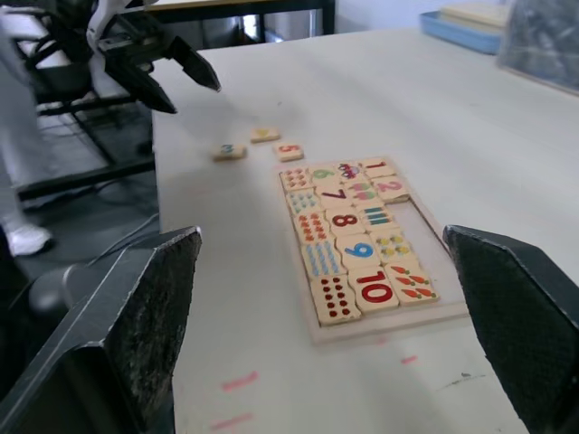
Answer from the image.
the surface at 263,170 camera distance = 37.3 centimetres
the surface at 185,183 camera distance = 35.9 centimetres
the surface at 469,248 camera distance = 8.7 centimetres
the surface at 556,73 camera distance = 50.6 centimetres
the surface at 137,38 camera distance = 38.8 centimetres
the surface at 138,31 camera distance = 38.9 centimetres
